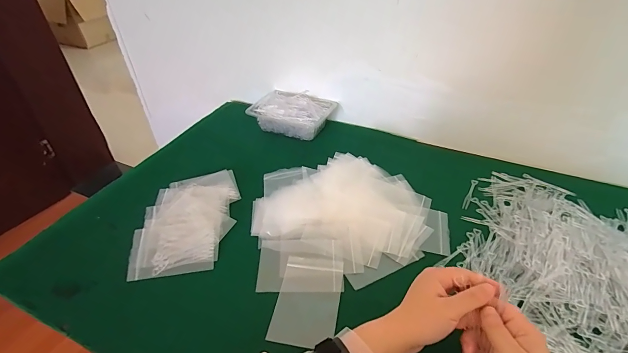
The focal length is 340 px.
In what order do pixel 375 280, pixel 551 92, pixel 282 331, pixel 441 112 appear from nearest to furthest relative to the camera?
pixel 282 331
pixel 375 280
pixel 551 92
pixel 441 112

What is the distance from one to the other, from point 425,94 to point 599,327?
0.46 meters

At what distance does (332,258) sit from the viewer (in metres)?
0.49

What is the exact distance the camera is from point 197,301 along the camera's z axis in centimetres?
52.2

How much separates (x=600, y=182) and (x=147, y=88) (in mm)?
1084

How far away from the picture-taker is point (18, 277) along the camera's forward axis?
1.493 ft

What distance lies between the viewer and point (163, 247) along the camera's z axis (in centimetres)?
51.0

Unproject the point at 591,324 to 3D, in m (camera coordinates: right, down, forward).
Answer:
(0.333, 0.177, 0.409)

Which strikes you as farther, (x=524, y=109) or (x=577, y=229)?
(x=524, y=109)

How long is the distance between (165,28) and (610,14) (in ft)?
3.03

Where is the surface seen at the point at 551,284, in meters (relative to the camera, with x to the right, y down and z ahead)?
(0.308, 0.140, 0.442)

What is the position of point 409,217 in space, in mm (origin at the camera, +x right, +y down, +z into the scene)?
(151, 65, 539)

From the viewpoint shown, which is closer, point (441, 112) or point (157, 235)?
point (157, 235)

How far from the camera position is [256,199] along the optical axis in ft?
1.96

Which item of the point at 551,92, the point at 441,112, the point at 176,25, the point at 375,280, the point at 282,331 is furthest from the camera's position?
the point at 176,25

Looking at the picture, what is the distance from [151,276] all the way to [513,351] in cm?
45.1

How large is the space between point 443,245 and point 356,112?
366 mm

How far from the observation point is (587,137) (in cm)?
59.3

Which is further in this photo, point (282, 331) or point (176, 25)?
point (176, 25)

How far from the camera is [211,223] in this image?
54.5 cm

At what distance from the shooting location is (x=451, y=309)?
0.35 metres

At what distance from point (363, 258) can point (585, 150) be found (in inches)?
17.70

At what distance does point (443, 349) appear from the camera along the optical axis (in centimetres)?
46.4
